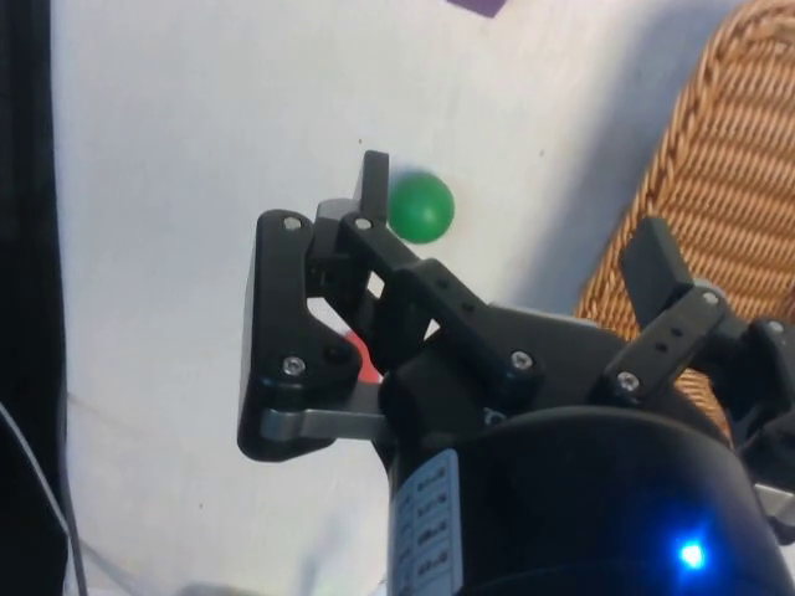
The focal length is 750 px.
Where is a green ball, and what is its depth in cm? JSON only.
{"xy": [422, 206], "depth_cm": 45.7}
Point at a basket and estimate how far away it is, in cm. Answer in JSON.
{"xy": [733, 149], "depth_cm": 45.7}
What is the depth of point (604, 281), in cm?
46.2
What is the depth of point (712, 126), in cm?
44.6
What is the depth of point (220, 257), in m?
0.525
